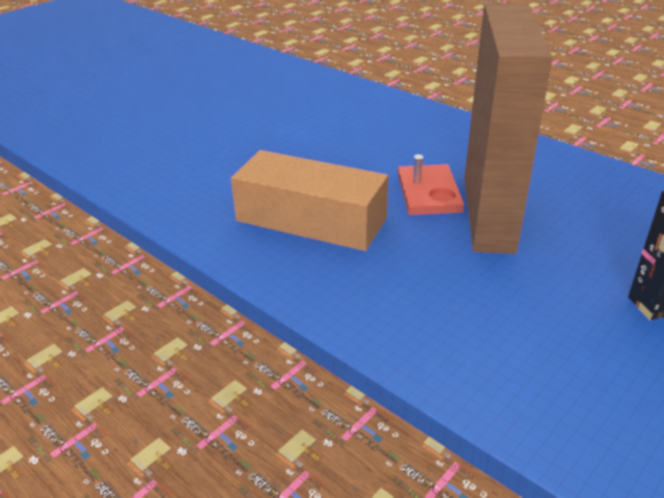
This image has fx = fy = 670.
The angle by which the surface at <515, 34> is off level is 0 degrees.
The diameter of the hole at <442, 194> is 0.034 meters.
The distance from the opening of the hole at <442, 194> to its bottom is 0.009 meters.
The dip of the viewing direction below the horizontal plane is 37 degrees.
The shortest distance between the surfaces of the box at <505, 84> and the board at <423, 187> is 0.006 meters.
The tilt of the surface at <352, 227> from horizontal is 90 degrees.
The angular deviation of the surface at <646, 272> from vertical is 0 degrees.
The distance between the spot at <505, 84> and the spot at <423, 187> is 0.230 meters.
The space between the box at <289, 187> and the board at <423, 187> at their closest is 0.028 meters.
